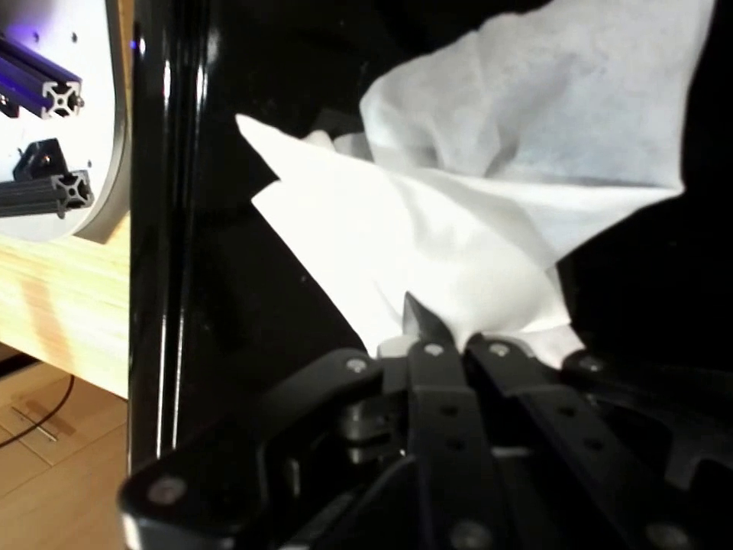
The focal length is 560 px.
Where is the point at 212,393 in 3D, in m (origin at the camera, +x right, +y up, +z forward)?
(-0.068, -0.053, 0.245)

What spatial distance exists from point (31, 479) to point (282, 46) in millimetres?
1963

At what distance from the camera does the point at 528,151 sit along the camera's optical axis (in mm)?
142

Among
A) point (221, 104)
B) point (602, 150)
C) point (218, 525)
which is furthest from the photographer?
point (221, 104)

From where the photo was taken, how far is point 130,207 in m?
0.225

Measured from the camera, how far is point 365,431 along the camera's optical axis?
11.5 centimetres

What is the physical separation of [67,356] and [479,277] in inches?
18.82

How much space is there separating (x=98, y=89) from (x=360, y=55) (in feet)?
0.847

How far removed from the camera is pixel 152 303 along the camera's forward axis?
238 millimetres

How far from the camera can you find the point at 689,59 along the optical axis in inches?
4.88

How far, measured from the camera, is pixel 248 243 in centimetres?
20.9

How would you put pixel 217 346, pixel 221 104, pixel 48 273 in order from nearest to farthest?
1. pixel 221 104
2. pixel 217 346
3. pixel 48 273

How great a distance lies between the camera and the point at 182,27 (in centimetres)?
18.7

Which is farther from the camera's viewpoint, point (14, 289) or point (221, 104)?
point (14, 289)

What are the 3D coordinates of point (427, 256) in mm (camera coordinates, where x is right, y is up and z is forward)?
(15, 5, 145)

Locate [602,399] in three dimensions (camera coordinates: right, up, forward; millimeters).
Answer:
(48, -25, 117)

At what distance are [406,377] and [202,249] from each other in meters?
0.129

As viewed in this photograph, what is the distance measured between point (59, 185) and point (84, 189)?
0.62 inches

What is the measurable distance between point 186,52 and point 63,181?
0.245 meters

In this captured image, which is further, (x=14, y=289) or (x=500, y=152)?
(x=14, y=289)

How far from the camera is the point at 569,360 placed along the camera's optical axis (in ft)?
0.410

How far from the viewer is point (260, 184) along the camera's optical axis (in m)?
0.198

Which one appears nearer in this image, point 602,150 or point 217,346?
point 602,150
